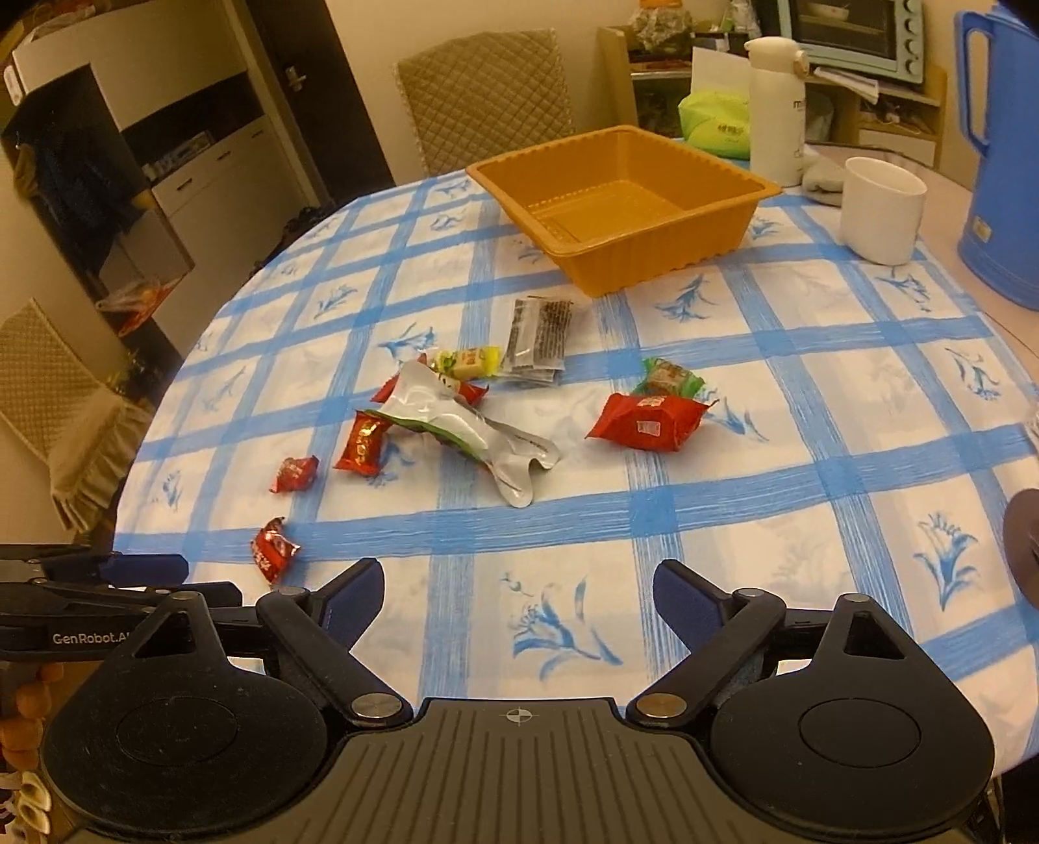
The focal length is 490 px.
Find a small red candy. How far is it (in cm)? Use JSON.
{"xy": [650, 423], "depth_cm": 26.5}
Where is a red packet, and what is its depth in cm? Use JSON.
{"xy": [272, 552], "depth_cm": 27.8}
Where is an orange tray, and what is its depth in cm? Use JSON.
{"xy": [625, 206], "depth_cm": 48.2}
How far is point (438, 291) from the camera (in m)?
0.444
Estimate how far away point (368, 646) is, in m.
0.243
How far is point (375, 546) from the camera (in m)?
0.283
